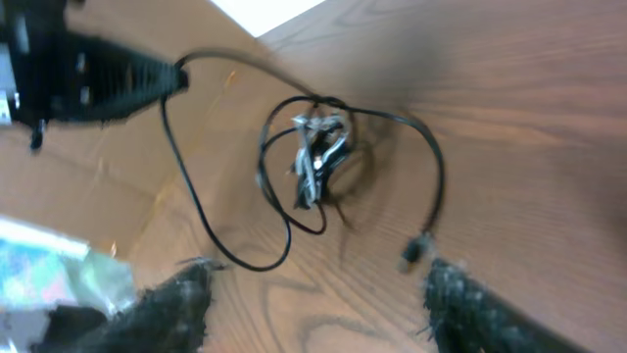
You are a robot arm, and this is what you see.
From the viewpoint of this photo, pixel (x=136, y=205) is 94.7 cm away.
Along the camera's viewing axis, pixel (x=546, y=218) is 20.5 cm out.
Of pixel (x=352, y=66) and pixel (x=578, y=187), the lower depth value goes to pixel (x=578, y=187).
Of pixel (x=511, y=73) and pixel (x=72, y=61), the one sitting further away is pixel (x=511, y=73).
